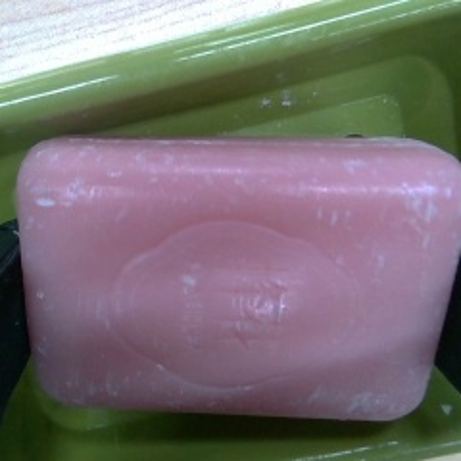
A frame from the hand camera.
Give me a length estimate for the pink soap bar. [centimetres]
7.0
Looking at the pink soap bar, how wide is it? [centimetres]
4.8
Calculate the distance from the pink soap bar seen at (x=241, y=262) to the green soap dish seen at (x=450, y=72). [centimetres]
6.2
